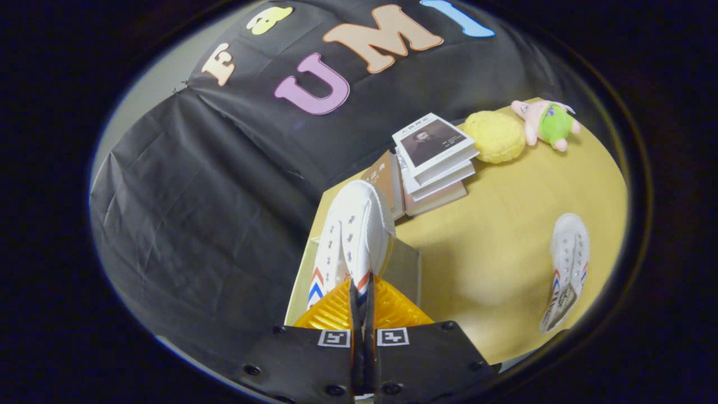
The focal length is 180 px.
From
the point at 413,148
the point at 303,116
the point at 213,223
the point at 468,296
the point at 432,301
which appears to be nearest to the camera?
the point at 468,296

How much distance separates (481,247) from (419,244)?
14.9 centimetres

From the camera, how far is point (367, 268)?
13.3 centimetres

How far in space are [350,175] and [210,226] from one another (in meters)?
0.790

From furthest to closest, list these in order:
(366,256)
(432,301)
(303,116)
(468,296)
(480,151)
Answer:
(303,116) → (480,151) → (432,301) → (468,296) → (366,256)

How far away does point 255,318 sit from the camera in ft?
1.935

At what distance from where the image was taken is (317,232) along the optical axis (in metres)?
0.788

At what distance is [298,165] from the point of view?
97.1cm

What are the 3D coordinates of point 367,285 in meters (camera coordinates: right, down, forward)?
(0.003, 0.063, 0.123)

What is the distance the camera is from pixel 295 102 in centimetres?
68.9

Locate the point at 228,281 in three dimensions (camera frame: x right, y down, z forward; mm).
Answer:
(-595, 368, 589)

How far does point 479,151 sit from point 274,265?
3.102ft

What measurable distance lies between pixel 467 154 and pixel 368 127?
21.99 inches

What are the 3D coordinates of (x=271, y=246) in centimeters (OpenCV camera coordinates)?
(-44.7, 20.7, 79.8)

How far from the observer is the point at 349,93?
64.4 cm

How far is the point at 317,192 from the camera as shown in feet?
3.588

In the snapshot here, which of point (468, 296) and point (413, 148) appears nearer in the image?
point (468, 296)

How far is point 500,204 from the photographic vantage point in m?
0.328

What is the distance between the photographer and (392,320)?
8.3 cm

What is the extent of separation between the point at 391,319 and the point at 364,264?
0.184 ft

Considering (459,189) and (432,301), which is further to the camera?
(459,189)

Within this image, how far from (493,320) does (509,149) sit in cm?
41.3
